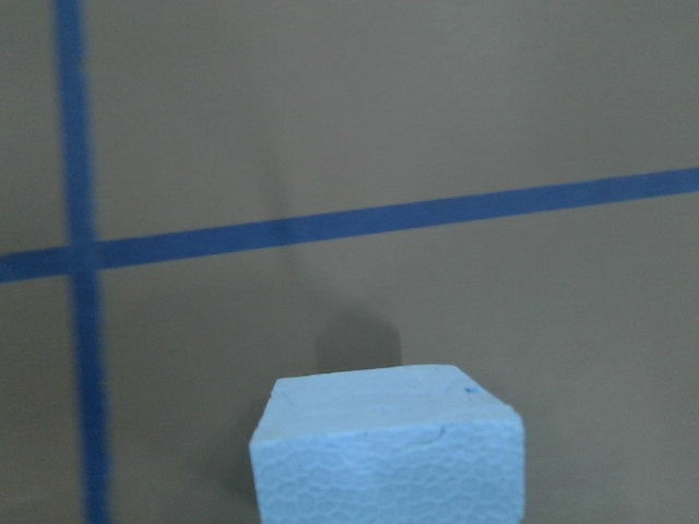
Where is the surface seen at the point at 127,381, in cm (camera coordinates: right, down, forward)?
(-8.2, 4.3, 18.7)

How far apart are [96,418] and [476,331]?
0.15 metres

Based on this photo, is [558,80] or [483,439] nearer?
[483,439]

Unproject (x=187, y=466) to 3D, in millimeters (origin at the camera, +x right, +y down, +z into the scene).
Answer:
(-61, 76, 190)

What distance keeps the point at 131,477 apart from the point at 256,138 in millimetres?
135

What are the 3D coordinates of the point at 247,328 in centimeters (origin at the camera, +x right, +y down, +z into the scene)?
(-3.9, 2.4, 19.1)

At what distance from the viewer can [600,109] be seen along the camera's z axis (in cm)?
20.4

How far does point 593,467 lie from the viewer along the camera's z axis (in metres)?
0.21

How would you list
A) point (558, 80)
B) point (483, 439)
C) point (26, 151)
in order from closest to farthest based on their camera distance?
point (483, 439), point (26, 151), point (558, 80)

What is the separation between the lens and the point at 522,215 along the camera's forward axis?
20.1cm

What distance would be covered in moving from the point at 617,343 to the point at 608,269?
0.03 meters

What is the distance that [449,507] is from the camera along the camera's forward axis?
0.395 feet

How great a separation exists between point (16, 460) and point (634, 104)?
0.27 m

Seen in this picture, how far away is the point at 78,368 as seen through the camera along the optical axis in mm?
185

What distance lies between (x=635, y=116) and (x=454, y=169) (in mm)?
79

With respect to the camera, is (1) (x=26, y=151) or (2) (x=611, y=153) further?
(2) (x=611, y=153)

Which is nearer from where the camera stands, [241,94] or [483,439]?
[483,439]

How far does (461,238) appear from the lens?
0.650 feet

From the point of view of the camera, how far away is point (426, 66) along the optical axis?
0.20 metres

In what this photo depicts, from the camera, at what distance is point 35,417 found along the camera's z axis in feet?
0.60

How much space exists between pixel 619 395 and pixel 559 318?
4.2 centimetres

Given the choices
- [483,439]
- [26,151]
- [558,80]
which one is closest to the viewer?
[483,439]

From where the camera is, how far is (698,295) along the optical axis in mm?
210
